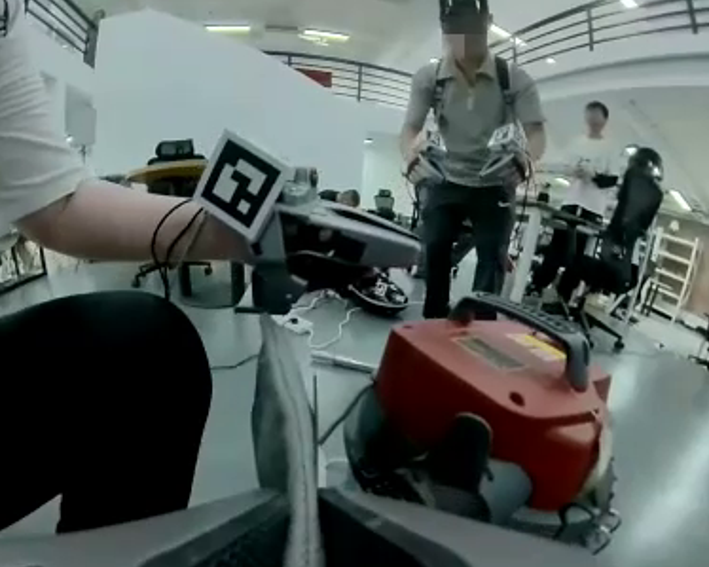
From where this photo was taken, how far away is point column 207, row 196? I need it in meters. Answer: 0.220 m.
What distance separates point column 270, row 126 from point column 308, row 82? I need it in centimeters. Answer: 91.1 cm.
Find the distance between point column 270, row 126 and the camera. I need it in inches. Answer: 149.8 in.
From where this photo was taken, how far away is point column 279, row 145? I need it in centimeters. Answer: 390.9 cm.
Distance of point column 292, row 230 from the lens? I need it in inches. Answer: 9.5 in.
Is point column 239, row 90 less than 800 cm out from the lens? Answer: Yes.
